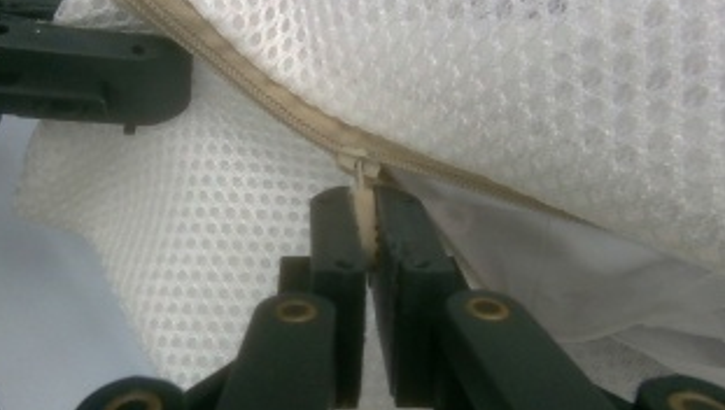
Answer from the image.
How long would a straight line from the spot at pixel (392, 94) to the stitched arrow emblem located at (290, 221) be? I can't answer that: there isn't a stitched arrow emblem in the photo.
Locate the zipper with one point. (257, 89)
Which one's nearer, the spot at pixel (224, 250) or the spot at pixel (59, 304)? Going with the spot at pixel (224, 250).
